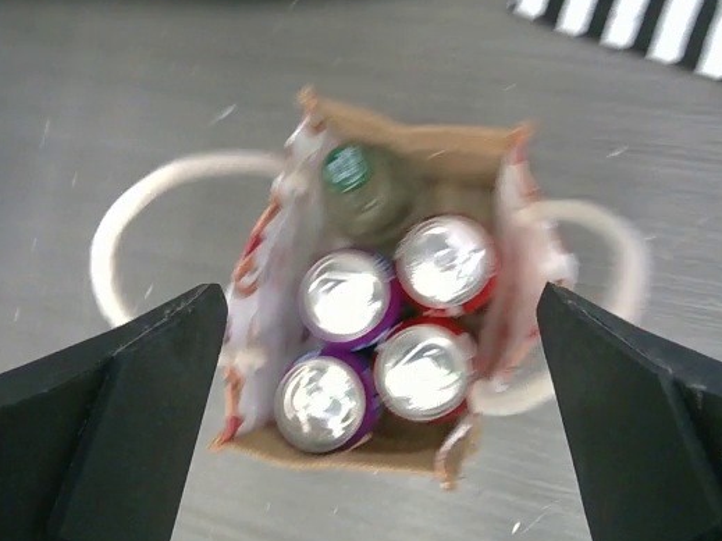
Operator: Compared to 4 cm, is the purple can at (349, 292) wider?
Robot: yep
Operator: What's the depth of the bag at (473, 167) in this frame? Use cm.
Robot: 35.6 cm
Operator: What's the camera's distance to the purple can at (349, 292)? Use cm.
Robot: 33.4 cm
